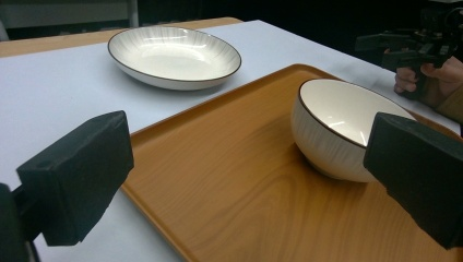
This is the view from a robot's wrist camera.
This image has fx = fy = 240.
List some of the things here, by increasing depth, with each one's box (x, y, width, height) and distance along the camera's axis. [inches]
- brown wooden tray: [122, 64, 341, 198]; 8.1 in
- white bowl: [290, 79, 124, 103]; 10.4 in
- white bowl: [108, 26, 133, 65]; 14.3 in

